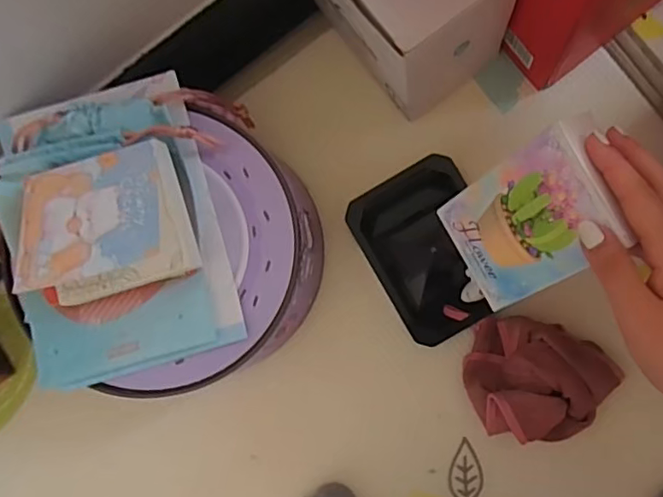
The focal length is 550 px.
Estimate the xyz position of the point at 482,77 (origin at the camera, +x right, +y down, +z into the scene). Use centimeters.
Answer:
(13.2, -14.7, 46.1)

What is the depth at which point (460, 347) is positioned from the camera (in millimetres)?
449

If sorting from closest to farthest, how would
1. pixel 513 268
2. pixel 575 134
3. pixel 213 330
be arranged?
pixel 575 134
pixel 513 268
pixel 213 330

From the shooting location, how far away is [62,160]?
398 mm

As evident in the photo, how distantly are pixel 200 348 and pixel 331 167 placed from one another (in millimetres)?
182

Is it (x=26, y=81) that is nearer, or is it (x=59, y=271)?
(x=59, y=271)

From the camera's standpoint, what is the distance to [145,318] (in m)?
0.405

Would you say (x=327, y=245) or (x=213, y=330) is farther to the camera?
(x=327, y=245)

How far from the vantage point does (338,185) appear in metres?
0.480

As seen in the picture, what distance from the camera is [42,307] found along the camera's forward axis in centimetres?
41.3

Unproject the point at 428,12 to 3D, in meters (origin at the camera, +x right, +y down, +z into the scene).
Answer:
(0.062, -0.144, 0.335)

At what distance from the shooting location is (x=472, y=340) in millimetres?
447

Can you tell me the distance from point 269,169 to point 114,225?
103mm

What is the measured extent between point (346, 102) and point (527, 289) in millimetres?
234

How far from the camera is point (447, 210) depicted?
362 mm

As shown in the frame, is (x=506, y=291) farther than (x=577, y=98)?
No

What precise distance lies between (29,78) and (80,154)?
0.253 ft

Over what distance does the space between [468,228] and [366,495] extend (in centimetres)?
25.7

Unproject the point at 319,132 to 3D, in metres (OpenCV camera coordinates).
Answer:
(-0.005, -0.096, 0.473)

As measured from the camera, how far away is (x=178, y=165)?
0.397 meters

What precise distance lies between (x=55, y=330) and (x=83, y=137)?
13.0 cm

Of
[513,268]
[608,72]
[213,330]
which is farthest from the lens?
[608,72]

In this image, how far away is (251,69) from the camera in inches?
19.88
